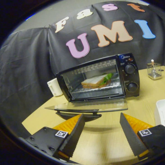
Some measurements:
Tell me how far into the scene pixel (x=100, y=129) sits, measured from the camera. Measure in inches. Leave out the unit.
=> 7.0
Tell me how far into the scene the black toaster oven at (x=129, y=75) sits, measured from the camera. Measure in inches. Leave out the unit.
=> 8.4
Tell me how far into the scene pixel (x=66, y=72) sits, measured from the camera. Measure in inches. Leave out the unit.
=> 13.2
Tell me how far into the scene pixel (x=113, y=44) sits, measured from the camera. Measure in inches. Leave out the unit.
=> 22.7
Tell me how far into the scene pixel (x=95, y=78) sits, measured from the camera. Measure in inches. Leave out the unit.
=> 14.0
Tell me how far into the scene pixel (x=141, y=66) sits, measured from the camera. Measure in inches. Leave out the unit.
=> 20.9
